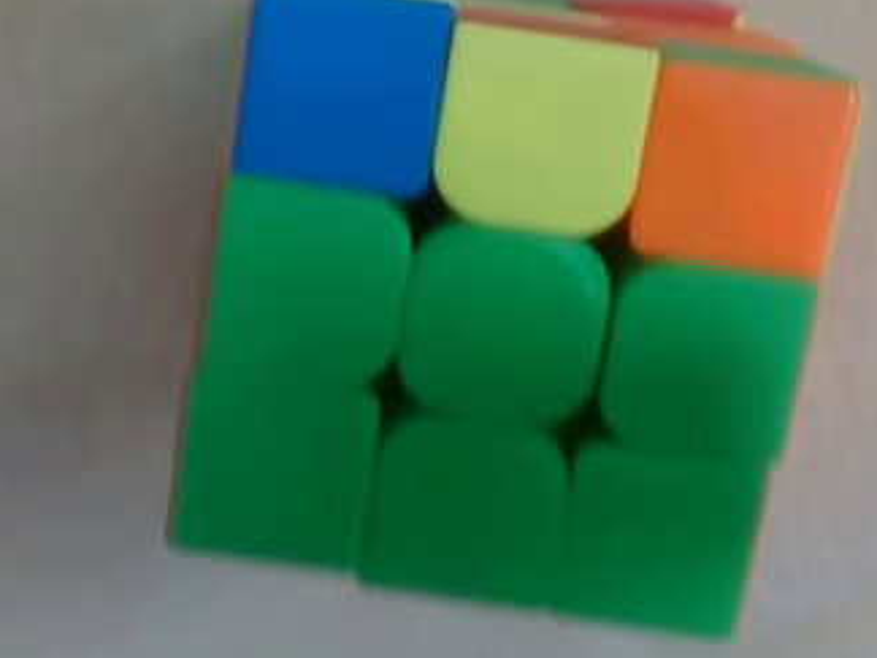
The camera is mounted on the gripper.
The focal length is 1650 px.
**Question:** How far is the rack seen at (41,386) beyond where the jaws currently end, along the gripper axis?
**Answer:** Not found

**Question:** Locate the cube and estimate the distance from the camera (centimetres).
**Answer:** (507,320), 13.8 cm

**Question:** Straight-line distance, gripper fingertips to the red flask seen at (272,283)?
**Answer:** Not visible

